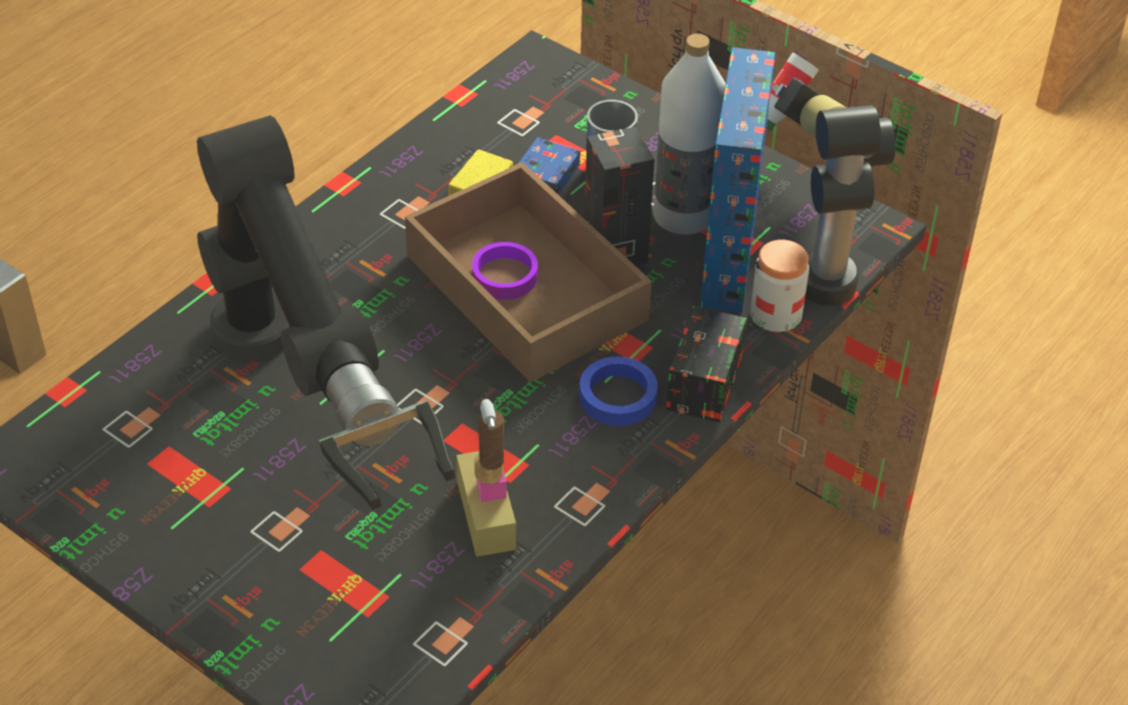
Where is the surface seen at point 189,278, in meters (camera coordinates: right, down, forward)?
(-0.772, -0.153, 3.922)

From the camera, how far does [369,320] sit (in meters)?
2.606

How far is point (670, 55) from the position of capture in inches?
122.49

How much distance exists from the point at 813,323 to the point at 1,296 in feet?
5.573

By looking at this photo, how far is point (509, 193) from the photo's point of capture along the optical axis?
2737mm

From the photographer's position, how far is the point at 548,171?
278.1 cm

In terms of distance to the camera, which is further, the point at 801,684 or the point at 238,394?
the point at 801,684

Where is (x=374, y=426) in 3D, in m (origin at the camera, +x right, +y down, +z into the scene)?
(-0.215, 0.085, 2.165)

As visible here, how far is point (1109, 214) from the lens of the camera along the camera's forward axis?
13.456 feet

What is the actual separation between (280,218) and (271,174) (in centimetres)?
5.4

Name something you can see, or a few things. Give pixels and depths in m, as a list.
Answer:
- box [620, 190]: 2.574 m
- cylinder [491, 443]: 2.250 m

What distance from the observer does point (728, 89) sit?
2.497 meters

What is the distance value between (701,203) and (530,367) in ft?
1.254

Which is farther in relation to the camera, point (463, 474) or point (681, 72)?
point (681, 72)

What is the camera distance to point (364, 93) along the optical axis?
14.257 feet

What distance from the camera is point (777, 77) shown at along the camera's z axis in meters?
2.773

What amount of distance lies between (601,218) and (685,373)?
0.286m

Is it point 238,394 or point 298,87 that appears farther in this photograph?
point 298,87
